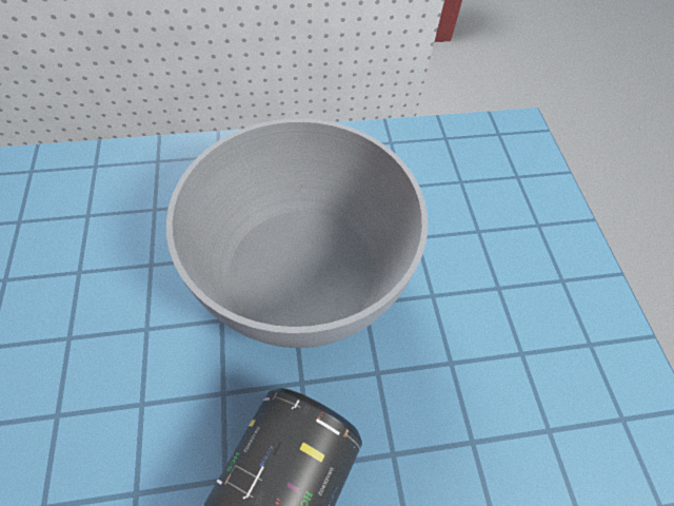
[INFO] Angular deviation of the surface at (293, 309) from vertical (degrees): 90
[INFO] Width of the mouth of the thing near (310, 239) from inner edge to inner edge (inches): 6.4
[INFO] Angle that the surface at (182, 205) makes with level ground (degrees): 86
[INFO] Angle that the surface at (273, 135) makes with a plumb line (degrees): 4
